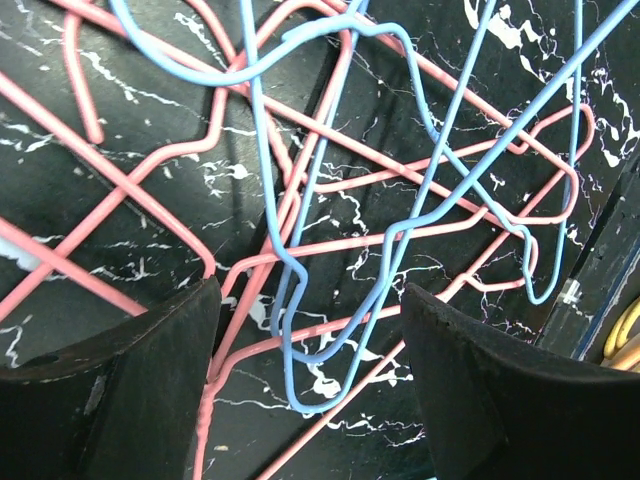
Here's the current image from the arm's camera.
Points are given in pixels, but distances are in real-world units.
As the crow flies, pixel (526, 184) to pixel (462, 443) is 215 mm.
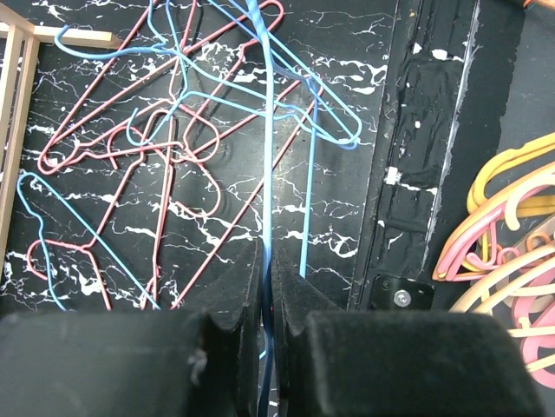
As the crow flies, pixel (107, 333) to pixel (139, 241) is 468 mm.
